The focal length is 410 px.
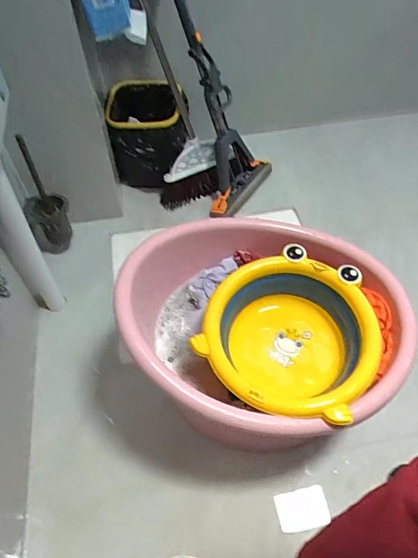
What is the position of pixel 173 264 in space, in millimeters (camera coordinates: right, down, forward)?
(-73, -29, 843)

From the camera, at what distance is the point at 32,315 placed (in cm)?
103.2

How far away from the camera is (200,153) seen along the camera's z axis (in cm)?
120.7

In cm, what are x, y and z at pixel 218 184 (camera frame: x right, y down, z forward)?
(2.9, -29.6, 128.2)

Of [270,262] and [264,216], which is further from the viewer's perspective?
[264,216]

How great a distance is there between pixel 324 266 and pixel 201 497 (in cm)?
55.4

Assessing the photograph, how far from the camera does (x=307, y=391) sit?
73.3 centimetres

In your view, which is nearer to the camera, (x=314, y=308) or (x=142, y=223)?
(x=314, y=308)

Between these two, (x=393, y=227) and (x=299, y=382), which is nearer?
(x=299, y=382)

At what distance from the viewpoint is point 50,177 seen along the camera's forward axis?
1174 mm

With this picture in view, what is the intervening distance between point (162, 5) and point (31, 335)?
0.829 metres

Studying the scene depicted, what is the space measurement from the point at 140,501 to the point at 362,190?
3.680ft

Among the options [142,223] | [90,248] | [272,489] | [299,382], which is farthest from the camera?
[142,223]

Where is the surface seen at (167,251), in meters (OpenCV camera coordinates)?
(-0.082, -0.054, 0.812)

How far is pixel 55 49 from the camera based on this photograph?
908mm

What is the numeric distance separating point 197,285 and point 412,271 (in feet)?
2.726

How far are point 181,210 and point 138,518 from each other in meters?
0.846

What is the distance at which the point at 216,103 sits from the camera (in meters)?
1.105

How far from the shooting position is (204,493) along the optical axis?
0.873m

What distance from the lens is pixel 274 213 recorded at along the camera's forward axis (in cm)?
124.8

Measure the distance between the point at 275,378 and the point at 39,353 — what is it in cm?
59.2

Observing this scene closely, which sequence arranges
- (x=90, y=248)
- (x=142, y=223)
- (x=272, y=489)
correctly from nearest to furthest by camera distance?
(x=272, y=489) → (x=90, y=248) → (x=142, y=223)

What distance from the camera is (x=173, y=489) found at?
2.880 ft
